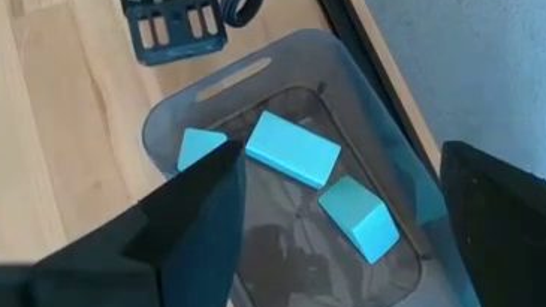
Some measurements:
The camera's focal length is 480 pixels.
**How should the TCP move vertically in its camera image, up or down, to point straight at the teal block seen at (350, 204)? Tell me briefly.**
Down in the wrist-cam view.

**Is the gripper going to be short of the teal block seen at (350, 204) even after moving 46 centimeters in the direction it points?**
no

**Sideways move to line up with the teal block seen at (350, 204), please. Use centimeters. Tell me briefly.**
Best guess: 3.0 centimeters to the right.

